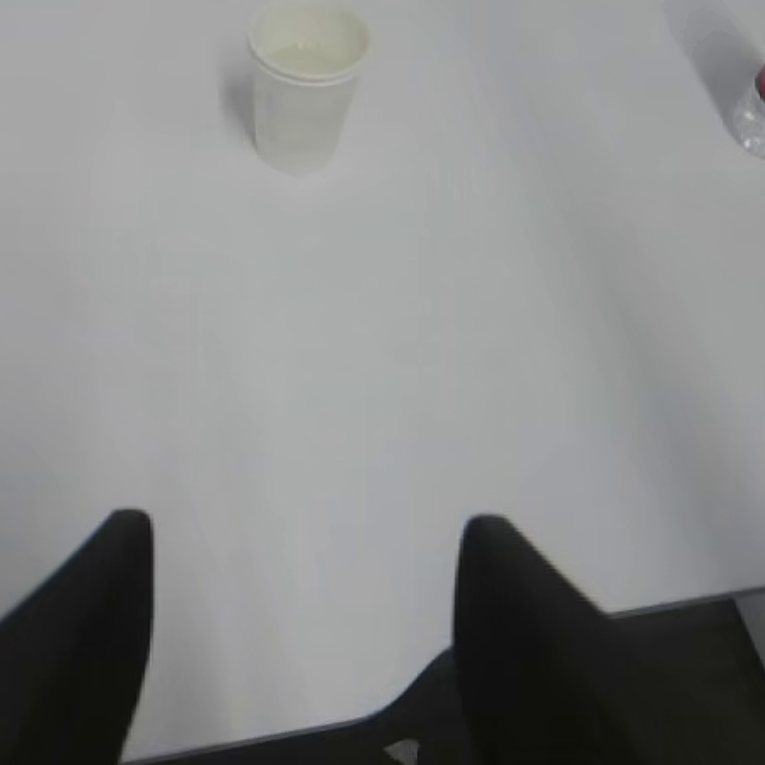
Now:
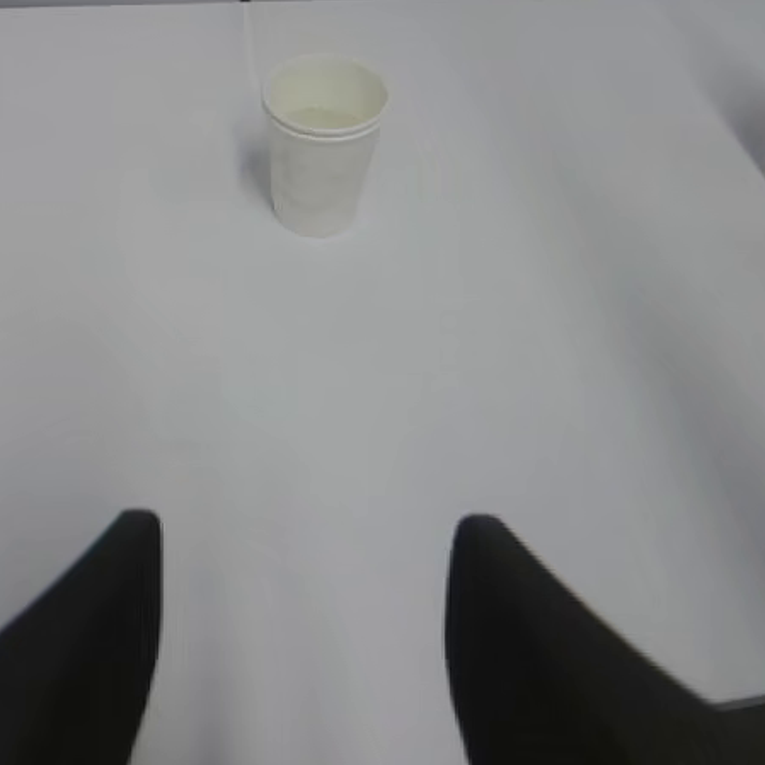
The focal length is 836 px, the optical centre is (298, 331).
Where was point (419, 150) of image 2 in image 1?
[398, 87]
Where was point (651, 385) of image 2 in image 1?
[600, 325]
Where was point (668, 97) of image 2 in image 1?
[640, 37]
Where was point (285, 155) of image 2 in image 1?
[269, 97]
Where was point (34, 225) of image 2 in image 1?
[23, 156]
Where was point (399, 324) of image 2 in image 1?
[373, 263]
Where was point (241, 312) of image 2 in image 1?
[224, 248]
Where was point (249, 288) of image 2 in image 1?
[232, 225]
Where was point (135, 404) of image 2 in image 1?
[126, 336]
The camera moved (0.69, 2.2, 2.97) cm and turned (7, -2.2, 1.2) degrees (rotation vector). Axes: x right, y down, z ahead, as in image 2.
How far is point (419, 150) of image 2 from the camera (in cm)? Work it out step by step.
In image 1: (398, 87)
Lens distortion: small
Without the rotation = (398, 87) rotated by (-7, 2.2, -1.2) degrees = (424, 191)
Parallax in y = 191 − 150 = 41 px
Pixels from centre = 191 − 331 = -140 px
Depth = (focal length × move down − pixels from centre × move ahead) / parallax = (836 × 2.2 − (-140) × 2.97) / 41 = (1839.2 − (-415.8)) / 41 = 2255 / 41 = 55.0 cm
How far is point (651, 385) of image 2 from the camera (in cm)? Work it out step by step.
In image 1: (600, 325)
Lens distortion: small
Without the rotation = (600, 325) rotated by (-7, 2.2, -1.2) degrees = (640, 421)
Parallax in y = 421 − 385 = 36 px
Pixels from centre = 421 − 331 = 90 px
Depth = (focal length × move down − pixels from centre × move ahead) / parallax = (836 × 2.2 − 90 × 2.97) / 36 = (1839.2 − 267.3) / 36 = 1571.9 / 36 = 43.7 cm
